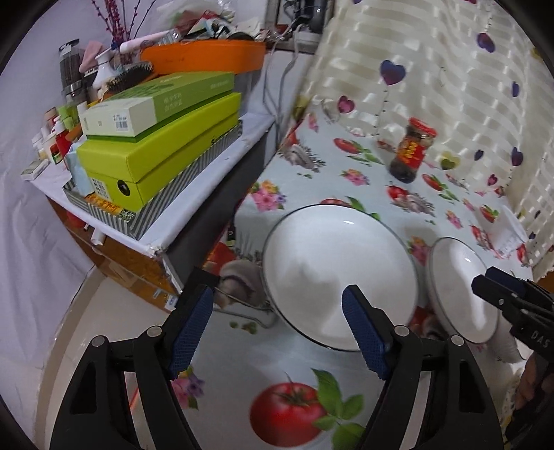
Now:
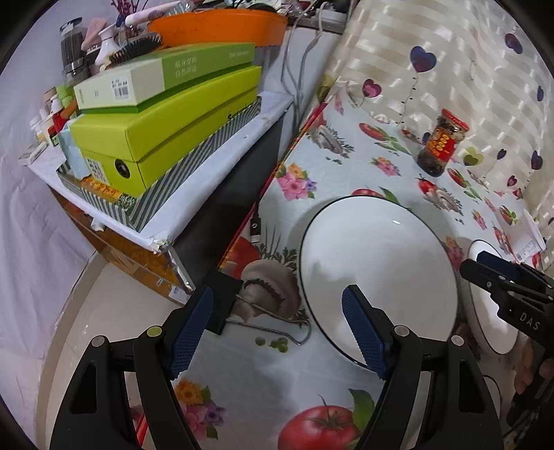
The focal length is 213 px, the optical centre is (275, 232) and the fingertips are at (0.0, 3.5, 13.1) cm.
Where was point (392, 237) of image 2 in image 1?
[352, 239]
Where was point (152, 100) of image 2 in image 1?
[146, 131]
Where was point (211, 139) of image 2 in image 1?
[197, 162]
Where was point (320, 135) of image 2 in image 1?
[293, 153]
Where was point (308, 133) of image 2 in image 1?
[280, 152]
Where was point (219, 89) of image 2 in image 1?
[202, 118]
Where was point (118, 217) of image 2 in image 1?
[120, 228]
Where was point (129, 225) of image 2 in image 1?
[129, 235]
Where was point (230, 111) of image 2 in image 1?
[213, 136]
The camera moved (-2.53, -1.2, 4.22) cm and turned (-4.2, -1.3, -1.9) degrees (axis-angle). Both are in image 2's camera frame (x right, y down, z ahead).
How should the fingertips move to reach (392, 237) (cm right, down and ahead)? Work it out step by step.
Same point in image 1: (352, 239)
Lens distortion: too large to triangulate
Depth ≈ 20.6 cm
Right of the camera ≈ 12.6 cm
Down from the camera ≈ 0.6 cm
From the fingertips = (right, down, depth) - fingertips = (12.6, 0.6, 20.6) - (0.0, 3.5, 13.1) = (12.6, -2.9, 7.5) cm
Is that point where the fingertips would close? no
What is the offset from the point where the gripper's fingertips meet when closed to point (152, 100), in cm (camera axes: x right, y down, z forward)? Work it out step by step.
Same point in image 1: (146, 131)
Lens distortion: too large to triangulate
Depth ≈ 14.6 cm
Right of the camera ≈ -11.5 cm
Down from the camera ≈ -12.4 cm
From the fingertips = (right, down, depth) - fingertips = (-11.5, -12.4, 14.6) - (0.0, 3.5, 13.1) = (-11.5, -15.9, 1.5) cm
Is that point where the fingertips would close? no
